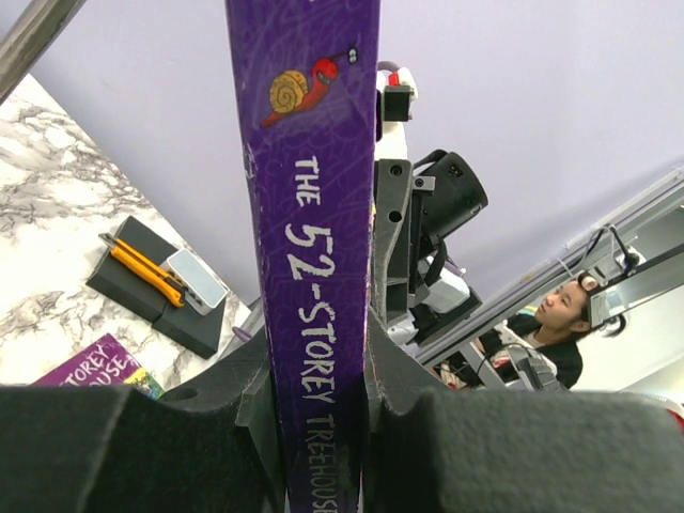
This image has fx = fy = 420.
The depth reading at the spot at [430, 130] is 739 mm.
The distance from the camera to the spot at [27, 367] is 419 mm.
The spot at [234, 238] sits 831 mm from the camera.
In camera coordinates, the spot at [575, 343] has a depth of 1605 mm.
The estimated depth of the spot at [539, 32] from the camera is 671 mm.
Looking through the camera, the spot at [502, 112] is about 718 mm away.
